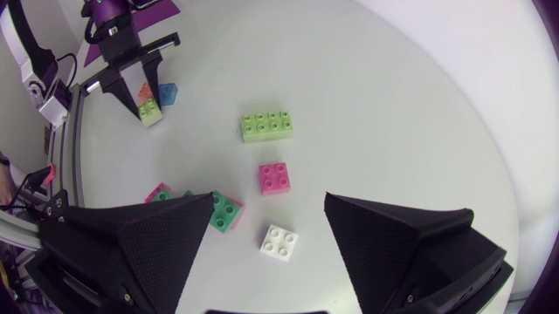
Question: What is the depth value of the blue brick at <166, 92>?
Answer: 26.9 cm

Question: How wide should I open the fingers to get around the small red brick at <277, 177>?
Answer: 3.3 cm

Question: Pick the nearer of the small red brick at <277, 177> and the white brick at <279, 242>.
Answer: the white brick

